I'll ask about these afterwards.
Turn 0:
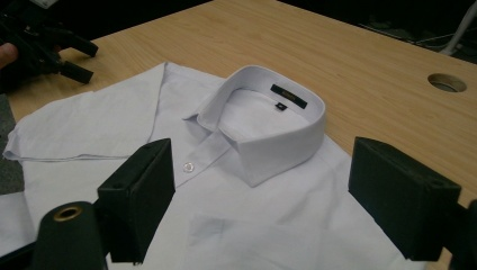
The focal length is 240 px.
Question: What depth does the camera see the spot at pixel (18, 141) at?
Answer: 307 mm.

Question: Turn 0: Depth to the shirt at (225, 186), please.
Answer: 254 mm.

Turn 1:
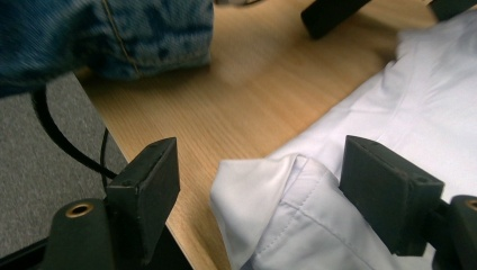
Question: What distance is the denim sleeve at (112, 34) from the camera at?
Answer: 115 mm.

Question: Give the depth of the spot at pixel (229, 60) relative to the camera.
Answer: 170 mm.

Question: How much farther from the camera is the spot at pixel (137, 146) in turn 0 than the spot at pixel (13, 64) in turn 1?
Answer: 183 mm.

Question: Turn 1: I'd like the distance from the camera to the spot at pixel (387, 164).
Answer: 71 mm.

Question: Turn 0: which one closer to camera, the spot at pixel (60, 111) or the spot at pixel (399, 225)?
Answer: The spot at pixel (399, 225).

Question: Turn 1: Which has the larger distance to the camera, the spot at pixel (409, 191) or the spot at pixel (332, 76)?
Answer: The spot at pixel (332, 76).

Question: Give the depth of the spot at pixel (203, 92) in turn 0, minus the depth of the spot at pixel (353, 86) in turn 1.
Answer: 205 mm.

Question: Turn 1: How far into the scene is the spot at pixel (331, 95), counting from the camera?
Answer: 152 mm.

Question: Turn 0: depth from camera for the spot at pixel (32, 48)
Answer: 355 mm.

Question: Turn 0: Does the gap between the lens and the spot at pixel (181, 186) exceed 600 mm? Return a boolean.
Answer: False

